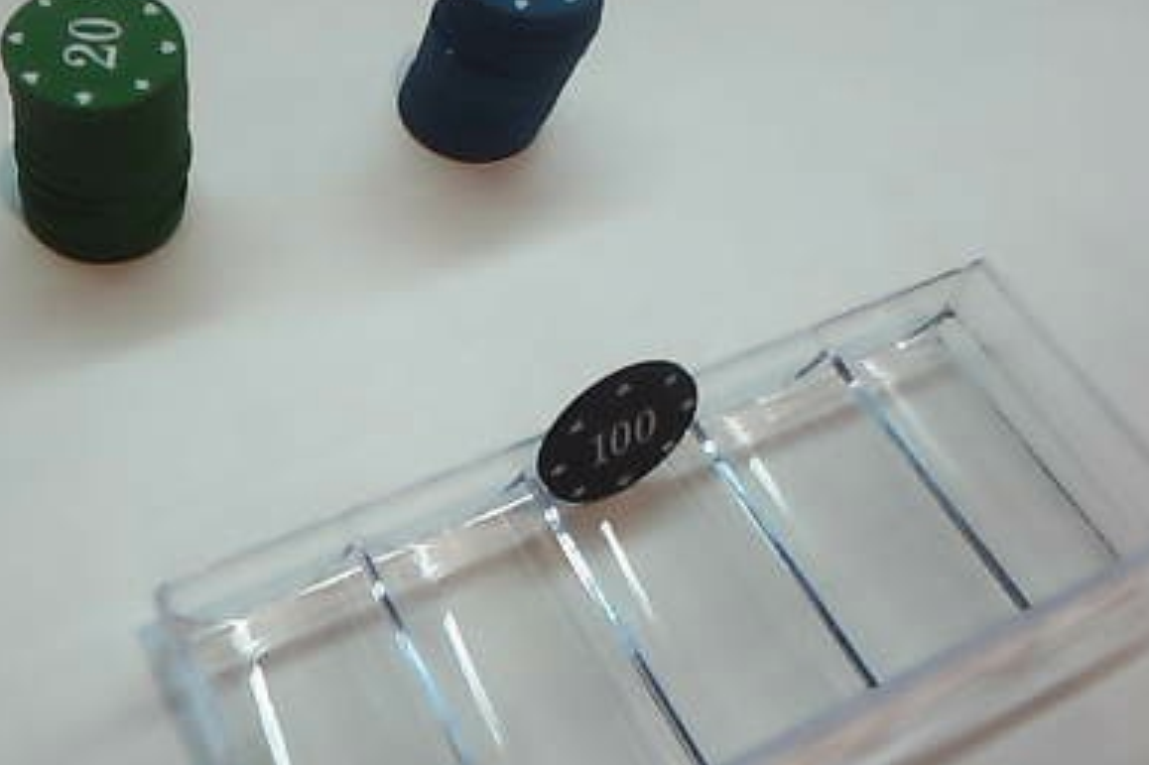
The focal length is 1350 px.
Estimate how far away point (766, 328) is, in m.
0.328
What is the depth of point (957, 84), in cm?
38.4
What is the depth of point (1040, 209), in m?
0.359
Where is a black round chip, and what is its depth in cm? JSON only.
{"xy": [626, 424], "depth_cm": 27.8}
